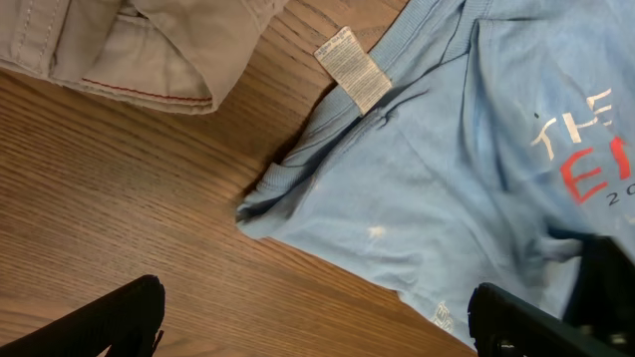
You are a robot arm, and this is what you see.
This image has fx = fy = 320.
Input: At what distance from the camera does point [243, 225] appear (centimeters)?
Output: 22.4 centimeters, roughly.
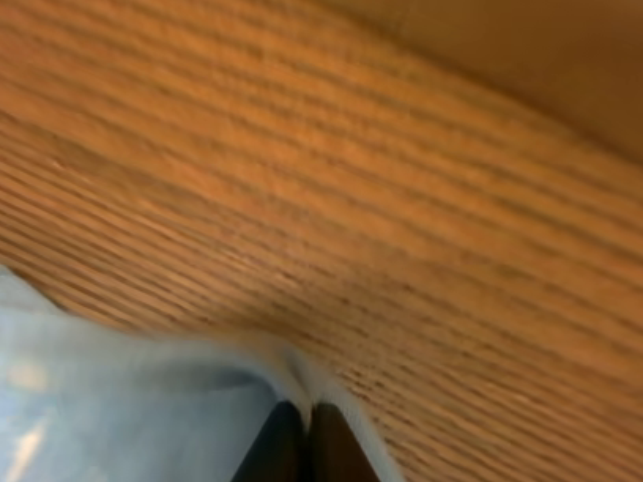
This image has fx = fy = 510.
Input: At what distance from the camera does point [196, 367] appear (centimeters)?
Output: 11.2 centimeters, roughly.
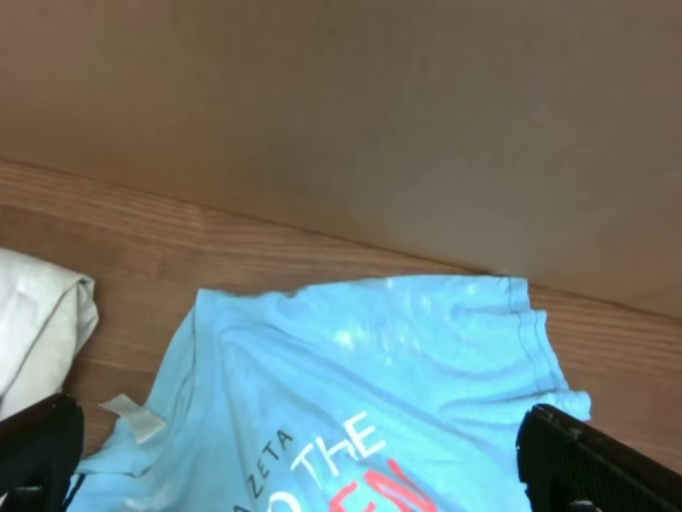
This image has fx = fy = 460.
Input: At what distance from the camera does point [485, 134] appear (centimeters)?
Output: 27.4 centimeters, roughly.
